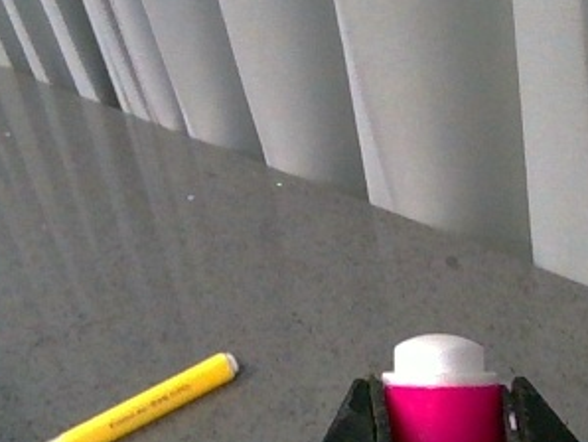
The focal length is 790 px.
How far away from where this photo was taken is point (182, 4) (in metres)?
0.696

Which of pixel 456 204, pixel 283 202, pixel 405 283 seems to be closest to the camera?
pixel 405 283

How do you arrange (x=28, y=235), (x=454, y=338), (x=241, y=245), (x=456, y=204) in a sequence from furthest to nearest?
(x=28, y=235) > (x=241, y=245) > (x=456, y=204) > (x=454, y=338)

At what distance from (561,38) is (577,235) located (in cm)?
12.5

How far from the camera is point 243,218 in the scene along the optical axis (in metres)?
0.630

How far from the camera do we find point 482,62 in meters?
0.472

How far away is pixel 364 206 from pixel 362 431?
0.522 m

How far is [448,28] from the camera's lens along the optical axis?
1.533ft

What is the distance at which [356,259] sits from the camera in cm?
53.9

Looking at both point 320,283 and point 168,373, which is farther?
point 320,283

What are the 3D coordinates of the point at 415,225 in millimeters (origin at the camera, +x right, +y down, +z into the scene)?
(88, 4, 563)

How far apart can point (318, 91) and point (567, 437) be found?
1.761 ft

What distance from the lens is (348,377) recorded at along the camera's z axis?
43.0 centimetres

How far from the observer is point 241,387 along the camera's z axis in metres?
0.444

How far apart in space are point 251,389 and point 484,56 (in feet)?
0.788

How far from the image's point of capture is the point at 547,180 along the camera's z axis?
44.7cm

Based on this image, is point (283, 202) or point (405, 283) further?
point (283, 202)

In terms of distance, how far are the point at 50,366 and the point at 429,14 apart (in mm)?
320

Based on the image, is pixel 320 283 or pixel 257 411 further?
pixel 320 283

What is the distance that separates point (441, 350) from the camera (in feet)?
0.307

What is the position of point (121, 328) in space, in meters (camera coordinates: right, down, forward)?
(-0.113, 0.071, 0.528)

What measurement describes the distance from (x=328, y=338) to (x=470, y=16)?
0.682 feet

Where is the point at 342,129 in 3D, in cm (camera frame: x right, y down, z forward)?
(3.8, -7.1, 61.2)
